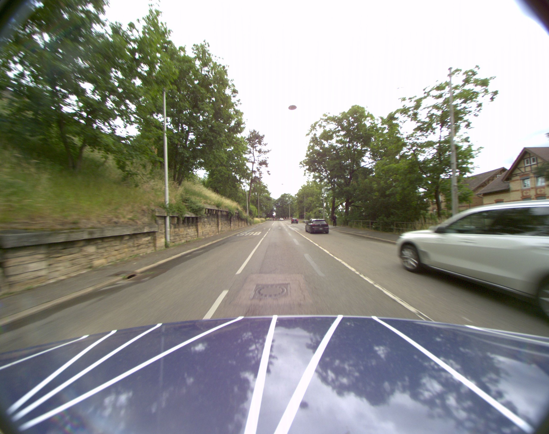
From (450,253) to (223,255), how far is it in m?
7.93

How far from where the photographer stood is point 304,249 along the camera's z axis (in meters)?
10.5

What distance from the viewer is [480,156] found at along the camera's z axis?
1225 centimetres

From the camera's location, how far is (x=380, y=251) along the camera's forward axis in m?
9.56

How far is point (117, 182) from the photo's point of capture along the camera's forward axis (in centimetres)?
1007

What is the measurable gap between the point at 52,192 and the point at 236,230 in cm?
1965

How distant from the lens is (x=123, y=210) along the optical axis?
8.21 meters

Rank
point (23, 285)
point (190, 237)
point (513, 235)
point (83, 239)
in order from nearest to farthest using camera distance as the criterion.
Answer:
point (513, 235) < point (23, 285) < point (83, 239) < point (190, 237)

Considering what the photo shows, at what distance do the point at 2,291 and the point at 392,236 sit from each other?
58.2 ft

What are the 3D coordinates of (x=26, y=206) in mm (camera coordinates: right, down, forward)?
(-6553, -320, 5063)

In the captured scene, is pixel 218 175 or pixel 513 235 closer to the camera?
pixel 513 235

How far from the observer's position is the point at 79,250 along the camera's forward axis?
18.6 feet

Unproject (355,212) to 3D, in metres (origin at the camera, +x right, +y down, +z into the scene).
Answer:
(10.74, -0.93, 25.90)

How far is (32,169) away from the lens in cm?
711

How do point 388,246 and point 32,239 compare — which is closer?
point 32,239

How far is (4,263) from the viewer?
4.02 m

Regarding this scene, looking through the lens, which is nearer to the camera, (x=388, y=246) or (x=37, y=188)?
(x=37, y=188)

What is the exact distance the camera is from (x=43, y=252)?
4772 millimetres

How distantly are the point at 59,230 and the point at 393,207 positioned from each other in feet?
64.0

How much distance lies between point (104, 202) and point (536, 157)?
1658 inches

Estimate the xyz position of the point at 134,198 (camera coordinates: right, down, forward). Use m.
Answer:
(-6.55, -0.93, 8.92)

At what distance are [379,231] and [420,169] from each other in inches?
350

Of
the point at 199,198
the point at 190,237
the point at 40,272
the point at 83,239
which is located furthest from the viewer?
the point at 199,198
